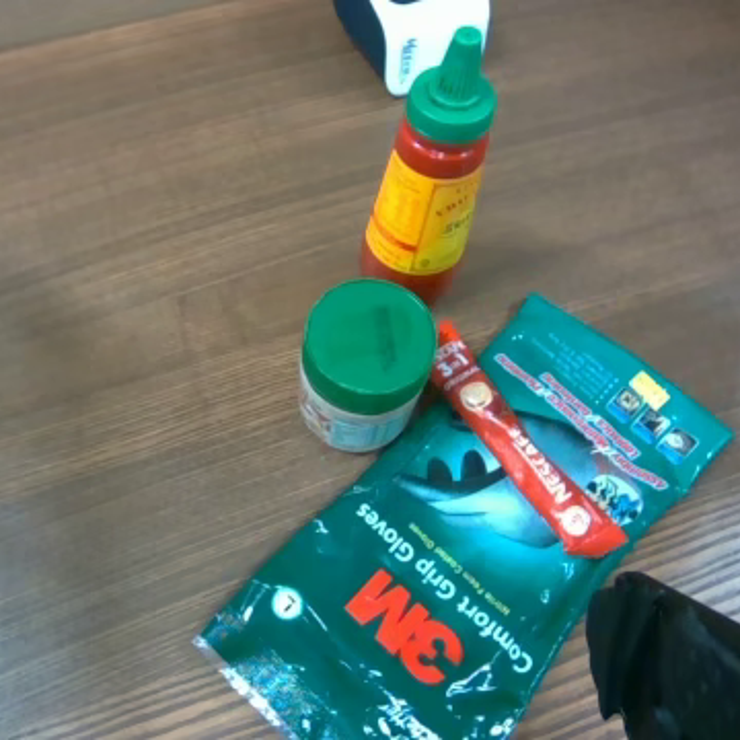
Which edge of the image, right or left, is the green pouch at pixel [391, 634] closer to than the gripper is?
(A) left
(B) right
(B) right

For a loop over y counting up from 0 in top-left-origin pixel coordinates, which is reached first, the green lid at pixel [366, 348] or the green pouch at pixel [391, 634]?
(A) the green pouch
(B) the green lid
(B) the green lid

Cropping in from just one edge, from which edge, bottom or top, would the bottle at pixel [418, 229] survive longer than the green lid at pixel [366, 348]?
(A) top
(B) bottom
(B) bottom

